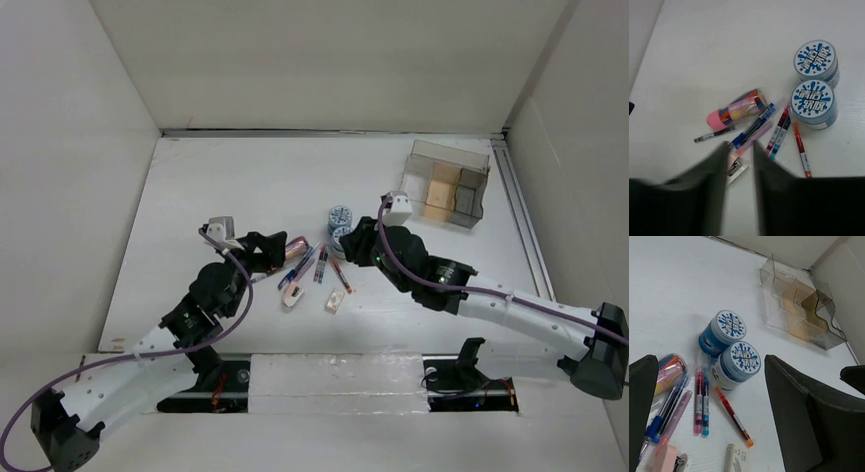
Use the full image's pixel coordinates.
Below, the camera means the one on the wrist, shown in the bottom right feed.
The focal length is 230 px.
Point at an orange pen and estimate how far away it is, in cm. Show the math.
Location: (732, 416)
Opposite edges: (715, 386), (751, 446)
Apparent span = √((751 − 715)² + (446 − 386)²) = 70 px
Real span ≈ 11.2 cm
Distance from the camera = focal length × real span ÷ apparent span = 230 × 11.2 ÷ 70 = 36.8 cm
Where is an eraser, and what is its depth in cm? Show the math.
Location: (737, 459)
Opposite edges: (725, 457), (747, 457)
Apparent span = 747 − 725 = 22 px
Real span ≈ 3.4 cm
Distance from the camera = focal length × real span ÷ apparent span = 230 × 3.4 ÷ 22 = 35.5 cm
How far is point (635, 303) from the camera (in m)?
0.413
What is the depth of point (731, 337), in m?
0.387
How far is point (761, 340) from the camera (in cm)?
53.4
